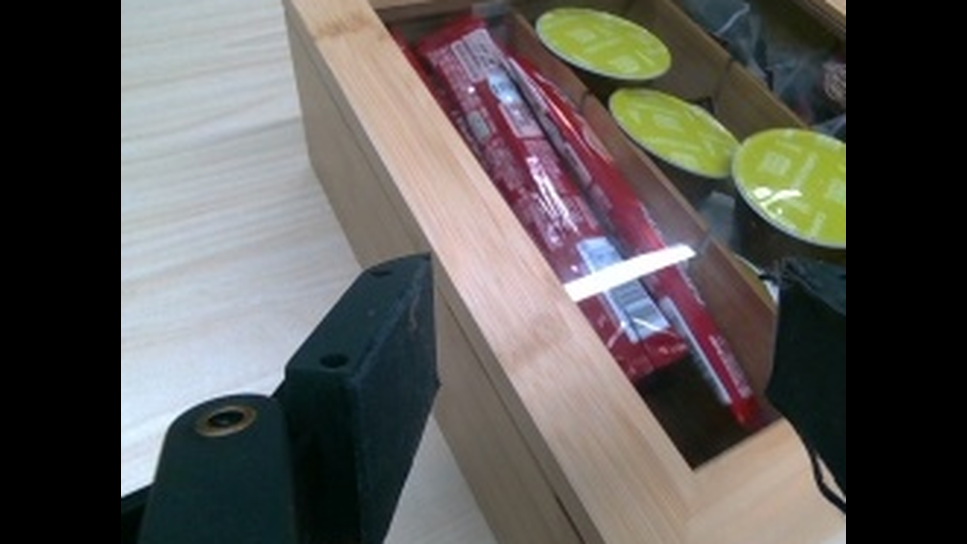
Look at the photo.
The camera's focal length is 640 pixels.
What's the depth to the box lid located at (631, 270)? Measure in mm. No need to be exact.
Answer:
Approx. 183 millimetres
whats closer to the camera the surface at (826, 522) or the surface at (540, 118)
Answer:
The surface at (826, 522)
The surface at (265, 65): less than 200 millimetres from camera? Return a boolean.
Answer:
False
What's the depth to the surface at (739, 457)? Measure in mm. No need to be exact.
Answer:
Approx. 127 millimetres
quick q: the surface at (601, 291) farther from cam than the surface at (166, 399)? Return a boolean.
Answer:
False
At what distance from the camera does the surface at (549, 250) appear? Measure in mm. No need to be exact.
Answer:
Approx. 188 millimetres
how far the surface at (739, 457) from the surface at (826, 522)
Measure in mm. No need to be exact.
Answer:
Approx. 21 millimetres
